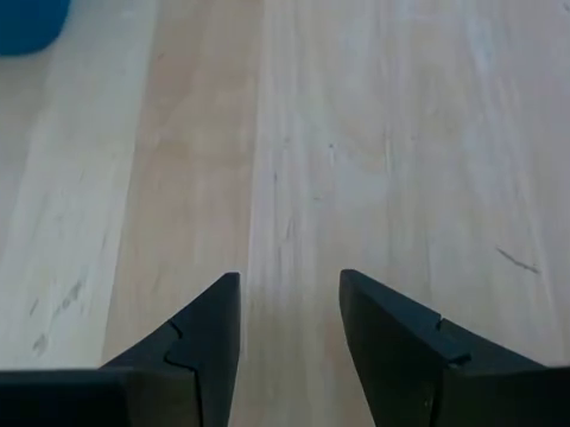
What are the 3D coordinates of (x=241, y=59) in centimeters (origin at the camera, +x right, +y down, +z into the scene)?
(-1.8, -6.2, 15.5)

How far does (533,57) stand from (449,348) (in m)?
0.13

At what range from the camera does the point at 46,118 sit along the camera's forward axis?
0.15 meters

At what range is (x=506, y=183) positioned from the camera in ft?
0.43

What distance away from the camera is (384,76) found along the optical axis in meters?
0.15

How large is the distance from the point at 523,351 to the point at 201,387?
0.10m

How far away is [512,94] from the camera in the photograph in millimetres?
142

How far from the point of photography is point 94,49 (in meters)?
0.16

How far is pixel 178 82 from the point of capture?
154mm

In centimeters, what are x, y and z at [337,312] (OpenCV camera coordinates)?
(1.6, 3.1, 12.1)

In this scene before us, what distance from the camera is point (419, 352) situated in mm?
66

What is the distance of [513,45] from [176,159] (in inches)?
5.16

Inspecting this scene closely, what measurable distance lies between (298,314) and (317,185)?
1.75 inches

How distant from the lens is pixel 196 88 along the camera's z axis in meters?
0.15

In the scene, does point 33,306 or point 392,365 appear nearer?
point 392,365

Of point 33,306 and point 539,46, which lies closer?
point 33,306

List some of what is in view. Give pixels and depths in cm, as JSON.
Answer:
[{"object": "table", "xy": [426, 141], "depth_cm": 13.8}]
